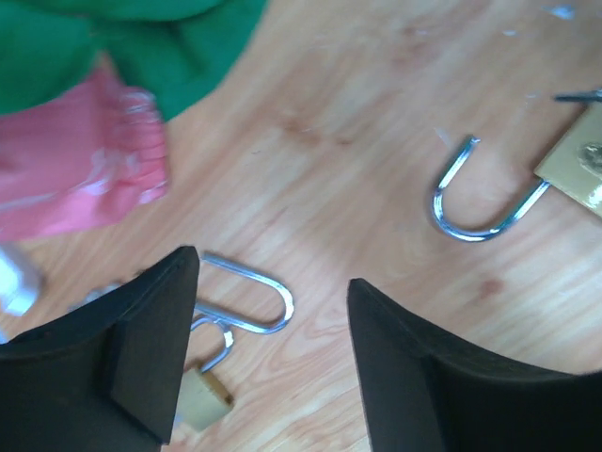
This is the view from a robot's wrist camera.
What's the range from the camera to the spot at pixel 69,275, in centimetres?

33 centimetres.

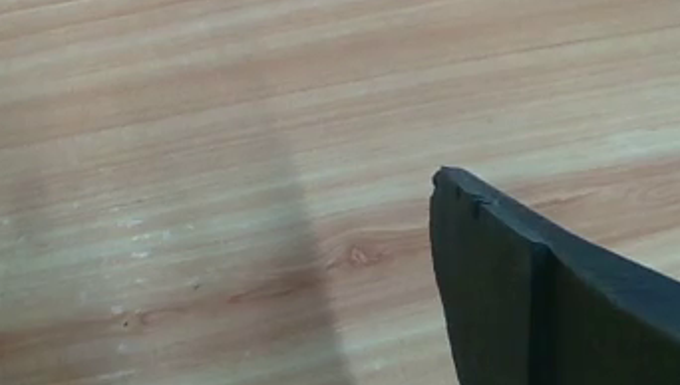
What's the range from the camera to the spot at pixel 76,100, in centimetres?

20 centimetres.

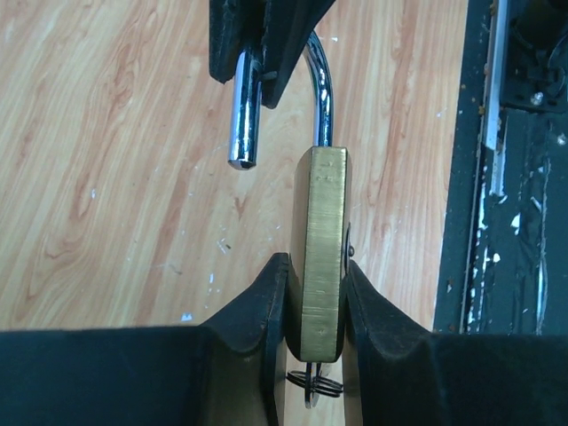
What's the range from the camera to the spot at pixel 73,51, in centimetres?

46 centimetres.

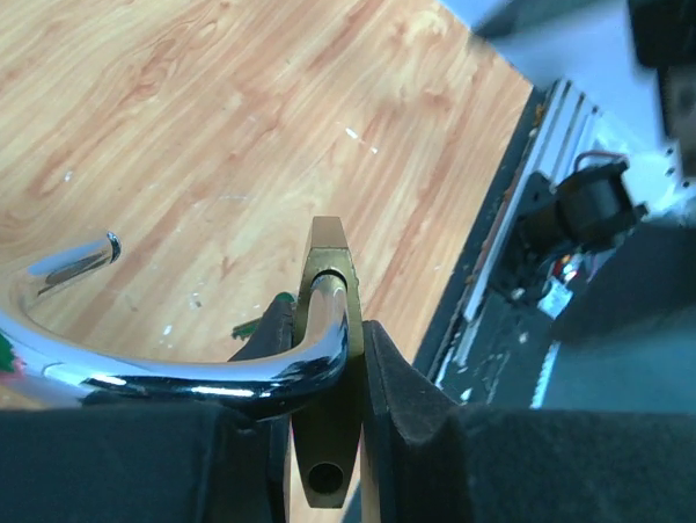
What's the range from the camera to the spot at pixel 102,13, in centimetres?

46 centimetres.

